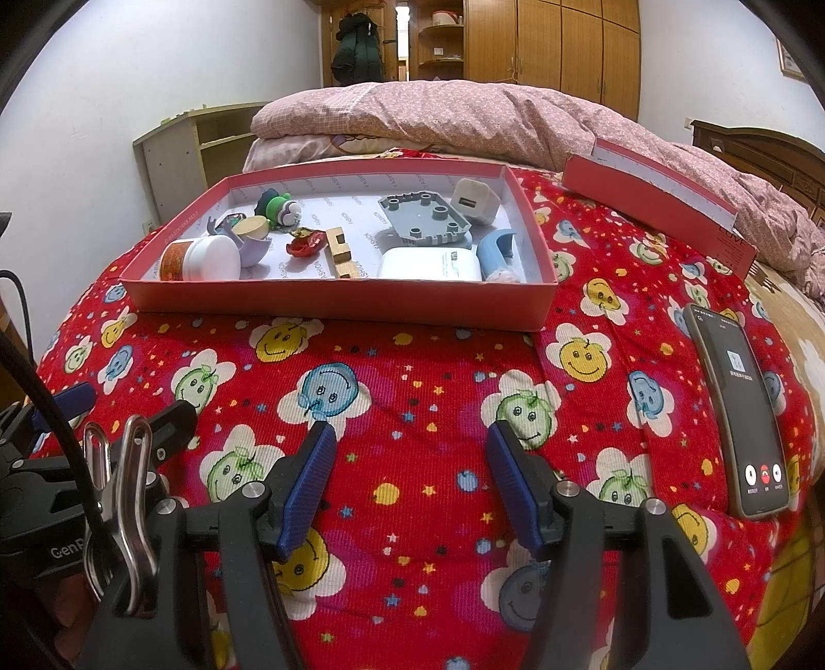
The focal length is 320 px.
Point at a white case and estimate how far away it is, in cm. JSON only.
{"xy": [428, 264], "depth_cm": 15.7}
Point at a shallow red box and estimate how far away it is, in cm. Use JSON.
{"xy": [335, 310], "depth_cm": 15.3}
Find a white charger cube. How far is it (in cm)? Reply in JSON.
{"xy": [475, 201], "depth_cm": 19.8}
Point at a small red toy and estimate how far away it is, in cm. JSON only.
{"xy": [306, 243], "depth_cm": 19.3}
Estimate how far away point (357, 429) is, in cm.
12.3
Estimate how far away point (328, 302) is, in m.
0.149
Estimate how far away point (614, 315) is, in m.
0.163
